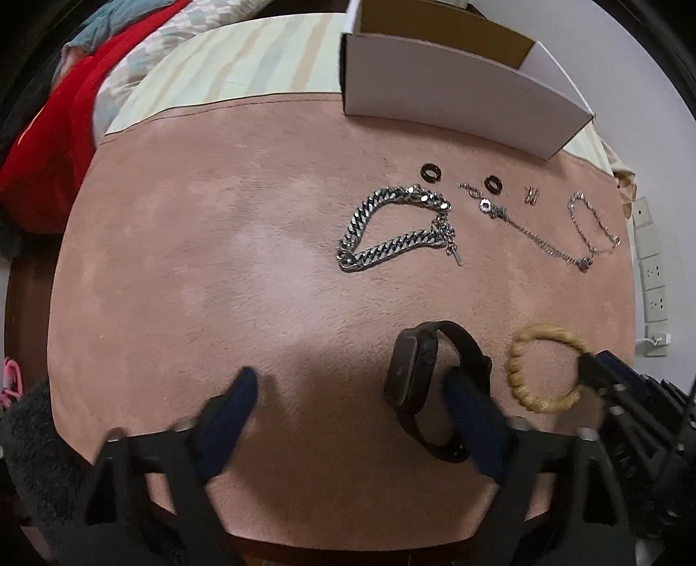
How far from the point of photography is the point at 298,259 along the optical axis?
142 mm

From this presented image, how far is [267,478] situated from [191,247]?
5.66 inches

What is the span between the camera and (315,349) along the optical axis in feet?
0.441

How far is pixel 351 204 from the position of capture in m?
0.148

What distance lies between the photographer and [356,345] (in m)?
0.135

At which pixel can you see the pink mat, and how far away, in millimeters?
(261, 262), 141 millimeters

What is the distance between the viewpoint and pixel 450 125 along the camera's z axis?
161mm

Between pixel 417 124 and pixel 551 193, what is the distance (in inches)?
4.77

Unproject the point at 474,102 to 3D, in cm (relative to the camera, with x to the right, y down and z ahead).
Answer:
(8.7, -13.5, 13.5)

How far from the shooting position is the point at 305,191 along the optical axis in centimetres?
14.9

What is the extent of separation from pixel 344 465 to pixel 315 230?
0.131m

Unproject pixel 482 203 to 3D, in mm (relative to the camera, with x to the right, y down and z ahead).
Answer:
(85, -60, 150)

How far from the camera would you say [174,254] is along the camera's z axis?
0.459ft

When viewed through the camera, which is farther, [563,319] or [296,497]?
[563,319]

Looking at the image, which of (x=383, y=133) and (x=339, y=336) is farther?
(x=383, y=133)

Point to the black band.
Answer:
(430, 384)

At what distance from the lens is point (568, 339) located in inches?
5.43

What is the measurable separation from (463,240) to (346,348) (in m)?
0.093

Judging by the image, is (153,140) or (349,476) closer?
(349,476)
